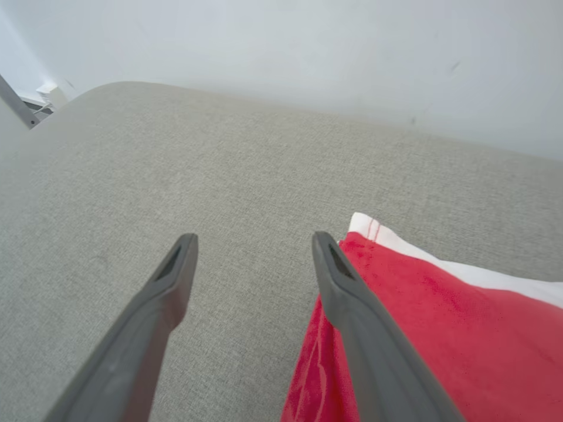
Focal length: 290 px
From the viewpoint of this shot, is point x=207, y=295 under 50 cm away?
Yes
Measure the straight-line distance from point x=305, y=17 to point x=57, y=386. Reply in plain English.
About 52.3 cm, straight-line.
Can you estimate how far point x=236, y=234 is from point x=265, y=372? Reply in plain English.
Just about 10.8 cm.
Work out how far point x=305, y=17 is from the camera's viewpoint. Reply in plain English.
Estimated at 43.9 cm.
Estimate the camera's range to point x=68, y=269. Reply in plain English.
I'd say 23.6 cm.
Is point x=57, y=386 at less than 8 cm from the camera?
No
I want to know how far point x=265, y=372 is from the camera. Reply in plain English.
17.3 cm, roughly.
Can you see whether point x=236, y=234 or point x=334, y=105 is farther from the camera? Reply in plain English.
That's point x=334, y=105.
